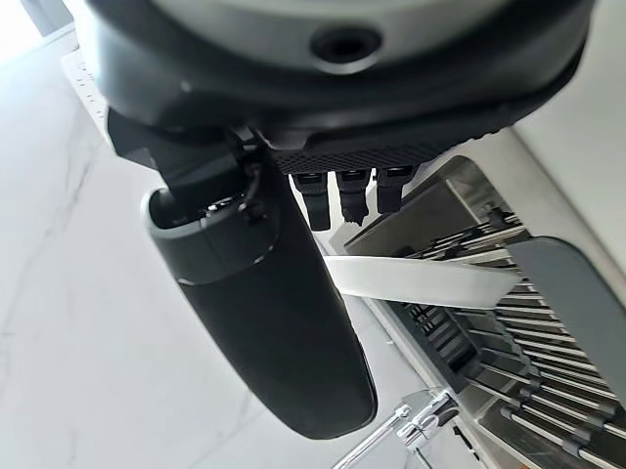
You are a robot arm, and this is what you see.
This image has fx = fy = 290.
Of point 18,153 and point 391,49, which one is farther from the camera?
Options: point 18,153 | point 391,49
Answer:
point 18,153
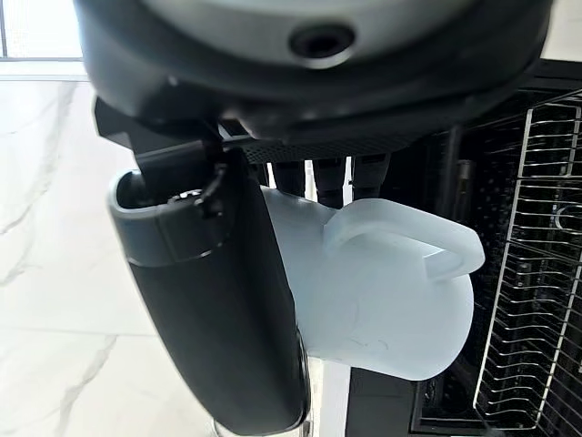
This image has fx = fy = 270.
Of point 425,407 and point 272,141, which one is farther from the camera?
Options: point 425,407 | point 272,141
Answer:
point 425,407
